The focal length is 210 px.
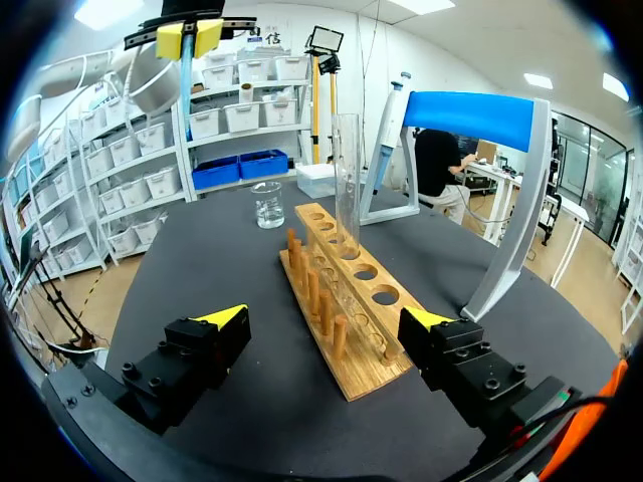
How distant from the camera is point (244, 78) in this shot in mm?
1334

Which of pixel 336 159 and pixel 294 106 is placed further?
pixel 294 106

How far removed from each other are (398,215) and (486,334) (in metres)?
0.320

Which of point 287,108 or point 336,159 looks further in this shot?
point 287,108

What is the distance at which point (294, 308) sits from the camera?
24.8 cm

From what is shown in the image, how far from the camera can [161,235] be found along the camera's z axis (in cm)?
42.1

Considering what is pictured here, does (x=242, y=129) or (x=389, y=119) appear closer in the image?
(x=389, y=119)

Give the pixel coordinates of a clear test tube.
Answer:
(348, 181)

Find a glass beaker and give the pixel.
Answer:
(268, 203)

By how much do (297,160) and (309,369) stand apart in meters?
2.353

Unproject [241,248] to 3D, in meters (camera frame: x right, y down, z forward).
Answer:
(-0.154, 0.026, 0.368)

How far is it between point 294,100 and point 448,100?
1.653 meters

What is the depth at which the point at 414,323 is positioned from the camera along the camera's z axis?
0.086 meters

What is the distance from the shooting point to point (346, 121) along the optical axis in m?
0.134

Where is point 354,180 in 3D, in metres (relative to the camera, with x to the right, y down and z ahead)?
(0.022, -0.042, 0.161)

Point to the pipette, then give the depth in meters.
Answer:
(394, 109), 0.290 meters

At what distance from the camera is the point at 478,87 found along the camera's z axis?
9.138ft

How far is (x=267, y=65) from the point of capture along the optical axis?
132.6 cm

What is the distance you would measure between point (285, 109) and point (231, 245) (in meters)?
1.596

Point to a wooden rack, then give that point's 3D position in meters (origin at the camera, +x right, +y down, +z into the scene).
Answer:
(342, 300), at (0.019, 0.077, 0.236)

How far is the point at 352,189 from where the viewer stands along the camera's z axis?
0.542 ft
